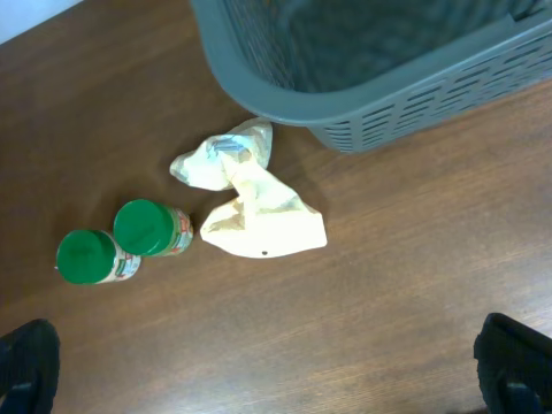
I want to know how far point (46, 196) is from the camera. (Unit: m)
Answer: Roughly 0.580 metres.
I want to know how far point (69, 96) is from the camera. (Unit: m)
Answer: Roughly 0.594 metres.
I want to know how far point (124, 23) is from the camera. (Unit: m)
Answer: Roughly 0.586 metres.
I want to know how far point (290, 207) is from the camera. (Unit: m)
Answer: Roughly 0.447 metres.
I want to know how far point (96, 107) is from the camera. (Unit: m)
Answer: Roughly 0.579 metres.
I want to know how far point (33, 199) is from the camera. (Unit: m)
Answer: Roughly 0.585 metres.
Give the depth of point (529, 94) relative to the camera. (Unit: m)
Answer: Estimated at 0.432 metres.
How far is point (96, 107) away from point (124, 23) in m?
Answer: Roughly 0.140 metres in a straight line.
